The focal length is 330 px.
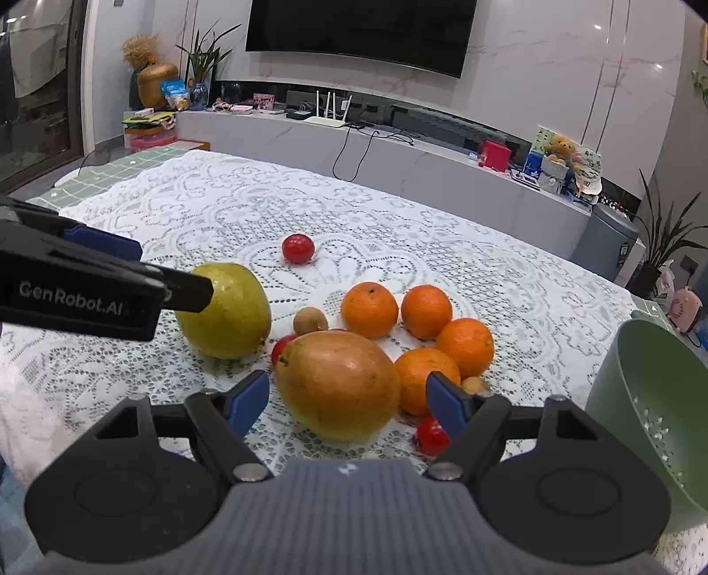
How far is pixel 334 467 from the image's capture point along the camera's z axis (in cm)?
5.5

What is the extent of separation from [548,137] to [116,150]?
9.405 feet

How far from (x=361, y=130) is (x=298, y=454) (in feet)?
5.352

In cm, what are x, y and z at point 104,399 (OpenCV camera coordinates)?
(-16.8, 7.0, 17.5)

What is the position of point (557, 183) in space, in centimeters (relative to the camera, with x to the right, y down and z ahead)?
(103.6, -57.3, 134.4)

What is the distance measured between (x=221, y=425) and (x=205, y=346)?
0.447 ft

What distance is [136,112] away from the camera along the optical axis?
5.234 feet

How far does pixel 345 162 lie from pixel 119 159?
3.841 ft

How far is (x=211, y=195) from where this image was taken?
0.441 meters

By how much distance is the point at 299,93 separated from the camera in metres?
1.671

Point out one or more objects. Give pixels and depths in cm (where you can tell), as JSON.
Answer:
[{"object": "pear", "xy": [230, 309], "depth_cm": 19.7}, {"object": "green colander bowl", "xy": [654, 398]}, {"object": "big orange-brown mango", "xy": [338, 384], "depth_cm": 15.9}]

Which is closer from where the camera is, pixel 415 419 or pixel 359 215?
pixel 415 419

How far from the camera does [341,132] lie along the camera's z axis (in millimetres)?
1474

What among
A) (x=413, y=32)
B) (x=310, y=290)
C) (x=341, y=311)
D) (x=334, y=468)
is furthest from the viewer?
(x=413, y=32)

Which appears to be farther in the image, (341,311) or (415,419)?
(341,311)

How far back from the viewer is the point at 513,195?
1.351 metres

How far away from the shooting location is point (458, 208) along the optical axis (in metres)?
1.491

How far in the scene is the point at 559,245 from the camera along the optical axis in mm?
1379
